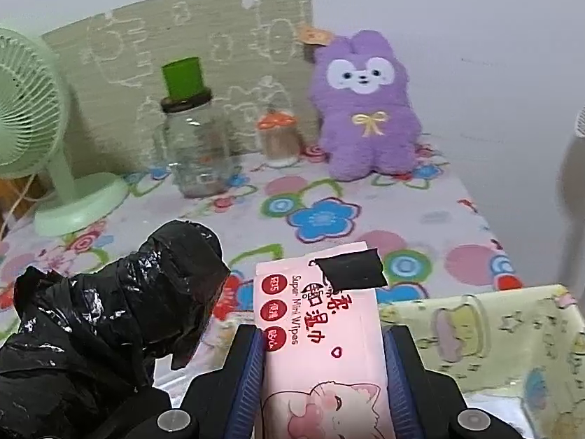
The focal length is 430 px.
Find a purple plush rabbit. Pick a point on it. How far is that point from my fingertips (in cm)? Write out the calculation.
Where the fingertips would meet: at (326, 348), depth ~ 12.9 cm
Purple plush rabbit: at (359, 83), depth ~ 54.7 cm
Ahead = object depth - fingertip depth = 54.7 - 12.9 = 41.8 cm
Right of the fingertips ~ 4.7 cm
Down from the fingertips ~ -22.9 cm
Total distance = sqrt(ahead**2 + right**2 + down**2) = sqrt(41.8**2 + 4.7**2 + (-22.9)**2) = 47.9 cm
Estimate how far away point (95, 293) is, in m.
0.10
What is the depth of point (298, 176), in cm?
59.4
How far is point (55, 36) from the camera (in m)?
0.57
